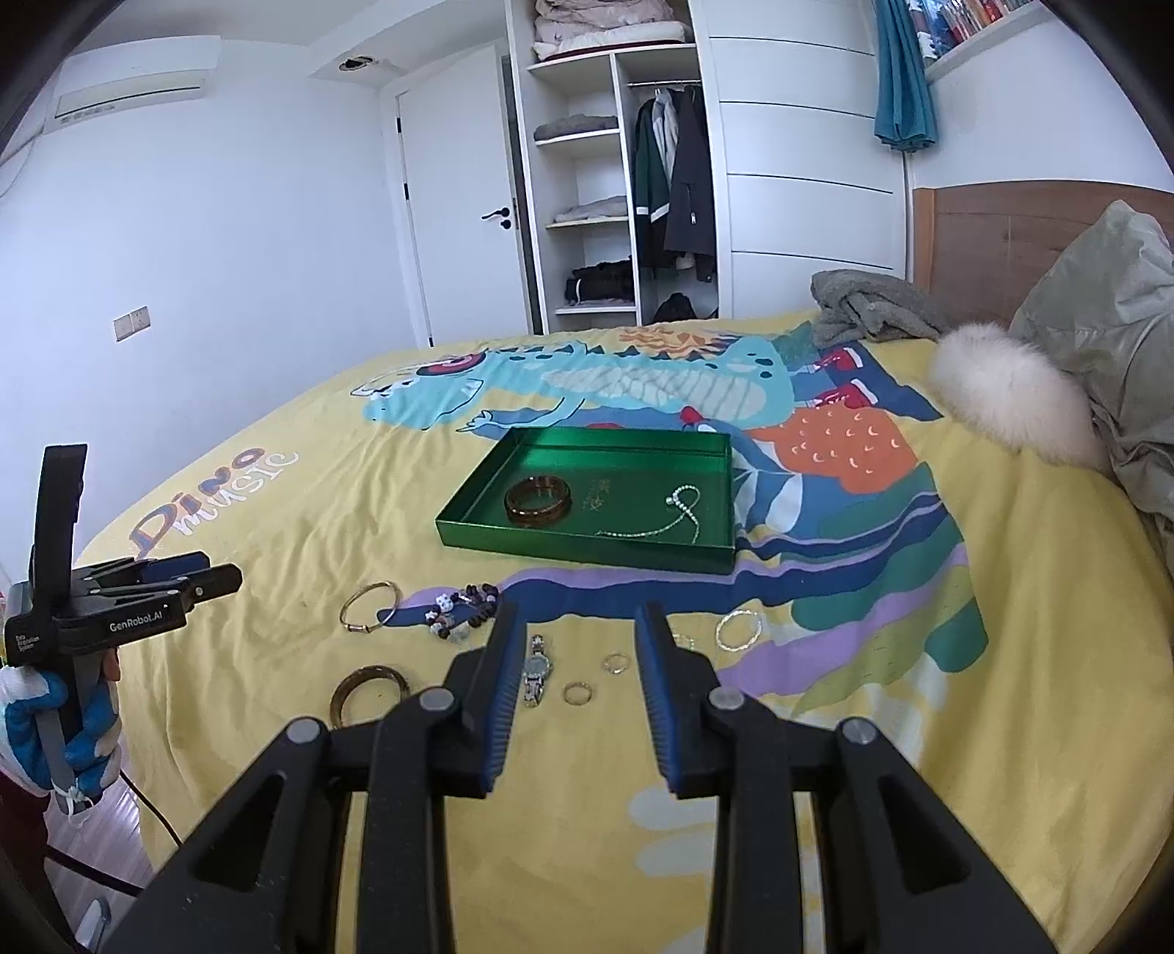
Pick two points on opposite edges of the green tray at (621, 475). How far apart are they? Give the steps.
Real size: about 31.1 cm
Opposite edges: (456, 491), (732, 503)
Apparent size = sqrt((732 - 456)^2 + (503 - 491)^2) = 276 px
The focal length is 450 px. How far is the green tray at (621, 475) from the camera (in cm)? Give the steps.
Distance from the camera = focal length * real size / apparent size = 450 * 31.1 / 276 = 50.7 cm
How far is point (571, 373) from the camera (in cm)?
90.9
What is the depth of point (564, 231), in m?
1.77
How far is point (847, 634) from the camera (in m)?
0.29
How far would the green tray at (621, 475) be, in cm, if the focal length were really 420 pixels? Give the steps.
Distance from the camera = focal length * real size / apparent size = 420 * 31.1 / 276 = 47.3 cm
